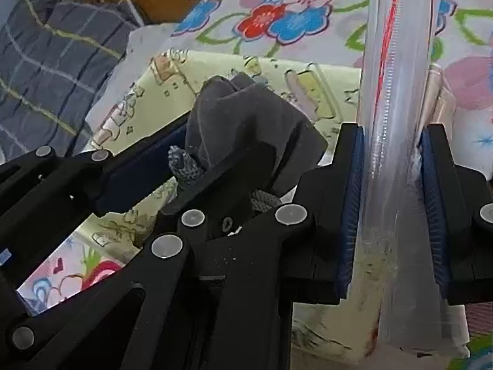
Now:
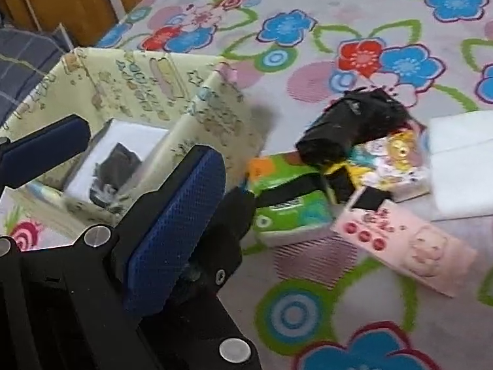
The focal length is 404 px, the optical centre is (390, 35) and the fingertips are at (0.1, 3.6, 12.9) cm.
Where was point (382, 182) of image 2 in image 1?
out of view
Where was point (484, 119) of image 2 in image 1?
out of view
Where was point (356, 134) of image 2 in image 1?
out of view
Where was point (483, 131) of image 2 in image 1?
out of view
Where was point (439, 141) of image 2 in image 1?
out of view
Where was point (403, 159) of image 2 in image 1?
out of view
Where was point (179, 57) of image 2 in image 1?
[330, 69]
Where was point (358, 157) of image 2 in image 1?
out of view
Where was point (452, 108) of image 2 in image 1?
out of view
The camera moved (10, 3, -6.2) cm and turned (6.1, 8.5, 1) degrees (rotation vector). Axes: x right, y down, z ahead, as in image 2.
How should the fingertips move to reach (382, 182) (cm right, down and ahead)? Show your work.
In image 1: out of view, so can't triangulate
Depth ≈ 27.5 cm
Right of the camera ≈ -0.6 cm
Down from the camera ≈ 10.5 cm
Offset = (right, down, depth) - fingertips = (-0.6, 10.5, 27.5) - (0.1, 3.6, 12.9) = (-0.7, 6.9, 14.6) cm
Would the fingertips close on that exact spot? no
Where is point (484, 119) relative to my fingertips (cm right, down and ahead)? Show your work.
In image 1: out of view, so can't triangulate
Depth ≈ 31.2 cm
Right of the camera ≈ 7.6 cm
Down from the camera ≈ 6.7 cm
Offset = (right, down, depth) - fingertips = (7.6, 6.7, 31.2) - (0.1, 3.6, 12.9) = (7.5, 3.1, 18.3) cm
Would the fingertips close on that exact spot? no
